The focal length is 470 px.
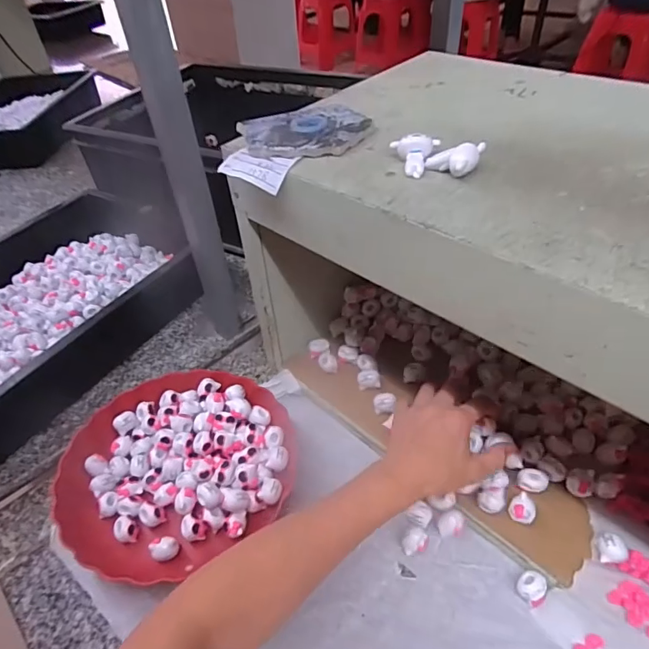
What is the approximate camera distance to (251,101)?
1055 millimetres

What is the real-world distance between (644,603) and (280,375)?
41.4 cm

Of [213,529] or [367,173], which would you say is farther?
[213,529]

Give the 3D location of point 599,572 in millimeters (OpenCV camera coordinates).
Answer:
(231, 210, 389)

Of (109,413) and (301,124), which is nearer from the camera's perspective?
(301,124)

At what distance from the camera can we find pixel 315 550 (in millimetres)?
334

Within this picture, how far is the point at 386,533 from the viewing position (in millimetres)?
440

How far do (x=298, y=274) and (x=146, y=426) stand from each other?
10.11 inches

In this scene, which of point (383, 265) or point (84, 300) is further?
point (84, 300)

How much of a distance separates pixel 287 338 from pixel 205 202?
7.13 inches

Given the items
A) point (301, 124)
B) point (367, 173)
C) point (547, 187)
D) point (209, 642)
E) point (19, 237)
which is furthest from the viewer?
point (19, 237)

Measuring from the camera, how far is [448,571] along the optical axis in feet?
1.357

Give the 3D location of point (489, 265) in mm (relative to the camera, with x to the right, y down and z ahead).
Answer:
(93, -32, 278)

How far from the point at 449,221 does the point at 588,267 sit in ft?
0.266

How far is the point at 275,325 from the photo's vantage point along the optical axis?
21.86 inches

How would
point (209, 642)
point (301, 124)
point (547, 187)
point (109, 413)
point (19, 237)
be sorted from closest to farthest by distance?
point (209, 642)
point (547, 187)
point (301, 124)
point (109, 413)
point (19, 237)

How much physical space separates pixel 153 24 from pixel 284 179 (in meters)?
0.186

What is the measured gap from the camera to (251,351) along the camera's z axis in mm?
652

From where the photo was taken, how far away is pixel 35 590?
1.351 ft

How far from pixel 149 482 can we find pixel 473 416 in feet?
1.105

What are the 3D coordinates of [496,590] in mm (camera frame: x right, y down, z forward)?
(151, 235, 398)

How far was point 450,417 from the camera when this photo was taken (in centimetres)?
41.6

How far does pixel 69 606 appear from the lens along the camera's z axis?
39.9 cm
